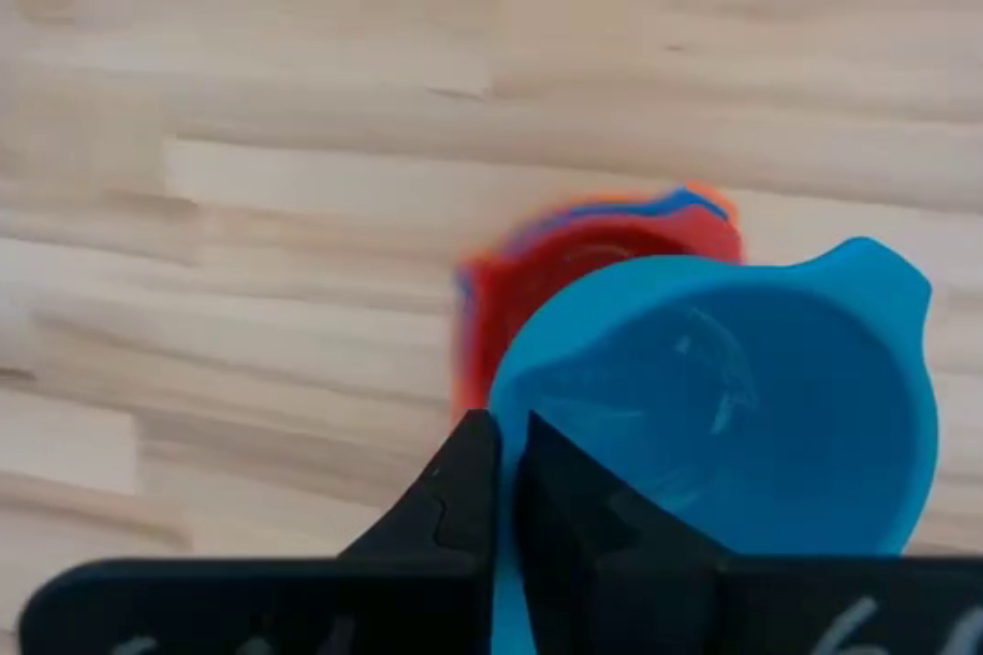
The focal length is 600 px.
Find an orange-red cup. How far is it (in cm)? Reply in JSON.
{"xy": [497, 299], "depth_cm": 21.7}
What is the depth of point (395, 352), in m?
0.232
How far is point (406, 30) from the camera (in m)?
0.205
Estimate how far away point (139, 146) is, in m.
0.234
